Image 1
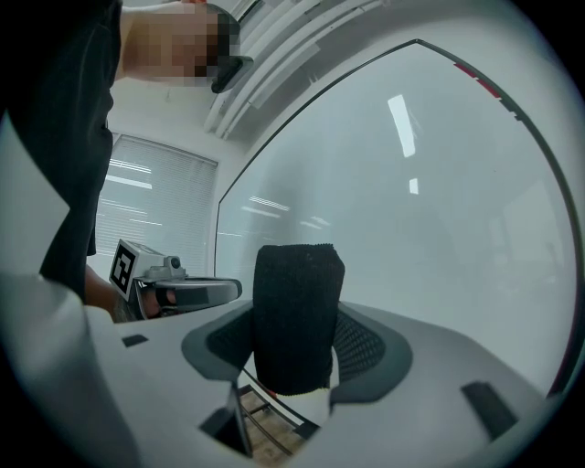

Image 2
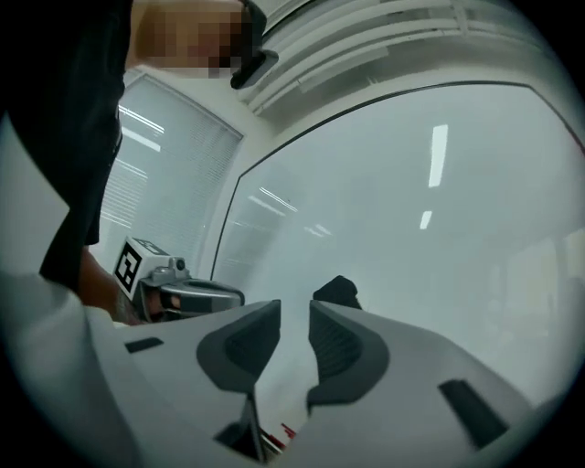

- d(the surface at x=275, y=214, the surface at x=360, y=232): 23.4 cm
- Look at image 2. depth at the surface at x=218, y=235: 95.4 cm
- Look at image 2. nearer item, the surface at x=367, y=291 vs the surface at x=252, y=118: The surface at x=367, y=291
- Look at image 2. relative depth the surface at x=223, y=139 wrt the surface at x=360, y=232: 75.1 cm
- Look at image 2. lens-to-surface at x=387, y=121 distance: 22.2 cm
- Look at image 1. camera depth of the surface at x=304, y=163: 32.3 cm
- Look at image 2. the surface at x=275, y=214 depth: 37.5 cm
